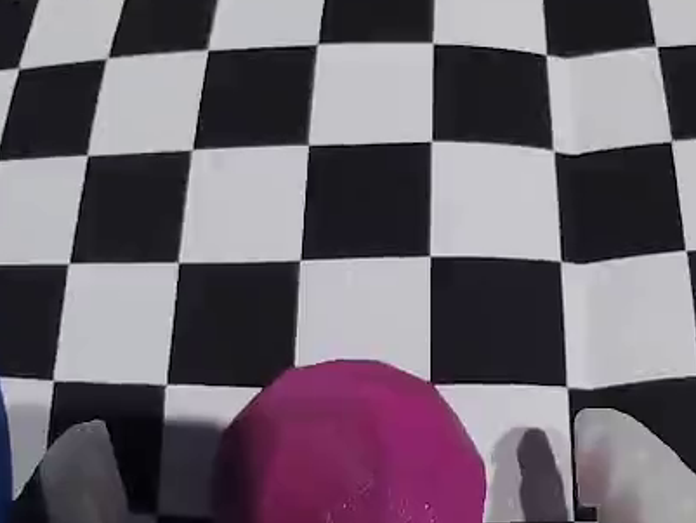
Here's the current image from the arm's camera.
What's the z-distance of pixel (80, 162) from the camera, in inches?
approximately 6.3 in
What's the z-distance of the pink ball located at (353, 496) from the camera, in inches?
approximately 3.9 in
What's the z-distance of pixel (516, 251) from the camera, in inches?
approximately 5.6 in
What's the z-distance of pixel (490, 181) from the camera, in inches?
approximately 5.8 in
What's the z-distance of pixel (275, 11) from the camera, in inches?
approximately 6.6 in
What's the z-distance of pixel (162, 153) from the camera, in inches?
approximately 6.2 in
